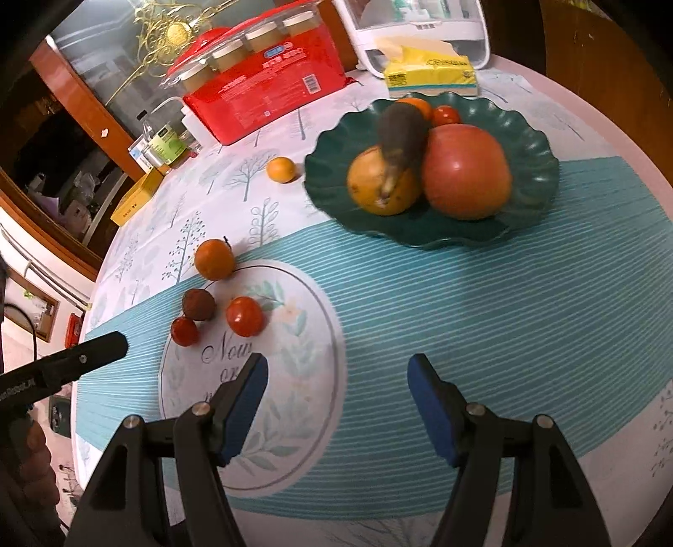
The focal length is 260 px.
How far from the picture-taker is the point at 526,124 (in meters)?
0.164

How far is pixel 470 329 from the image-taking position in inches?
5.51

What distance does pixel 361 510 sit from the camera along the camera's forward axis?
11.0 cm

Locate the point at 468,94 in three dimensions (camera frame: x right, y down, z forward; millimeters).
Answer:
(185, -276, 249)

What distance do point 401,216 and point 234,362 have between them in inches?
6.80

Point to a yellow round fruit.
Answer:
(374, 185)

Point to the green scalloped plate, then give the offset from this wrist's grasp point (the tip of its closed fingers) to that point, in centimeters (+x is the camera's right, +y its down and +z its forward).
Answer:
(543, 168), offset (17.1, -13.7, 1.6)

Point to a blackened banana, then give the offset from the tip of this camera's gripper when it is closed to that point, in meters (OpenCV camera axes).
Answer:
(400,135), offset (0.035, -0.125, -0.003)

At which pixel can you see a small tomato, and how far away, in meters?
[447, 115], 0.195 meters

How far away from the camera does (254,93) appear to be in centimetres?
34.1

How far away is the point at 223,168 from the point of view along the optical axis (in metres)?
0.375

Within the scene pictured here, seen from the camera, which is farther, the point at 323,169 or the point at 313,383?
the point at 323,169

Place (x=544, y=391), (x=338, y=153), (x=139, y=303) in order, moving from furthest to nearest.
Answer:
(x=139, y=303) → (x=338, y=153) → (x=544, y=391)

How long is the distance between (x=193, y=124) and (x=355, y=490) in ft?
2.214

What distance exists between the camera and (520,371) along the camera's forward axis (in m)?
0.116

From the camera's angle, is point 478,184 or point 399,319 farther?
point 399,319

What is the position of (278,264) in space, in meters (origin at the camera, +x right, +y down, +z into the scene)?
(-0.051, -0.022, 0.218)

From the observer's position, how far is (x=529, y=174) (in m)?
0.156

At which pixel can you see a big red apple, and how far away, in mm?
(467, 173), 125 mm

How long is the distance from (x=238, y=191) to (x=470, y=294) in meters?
0.302

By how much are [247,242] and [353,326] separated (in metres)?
0.149

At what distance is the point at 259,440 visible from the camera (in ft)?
0.497
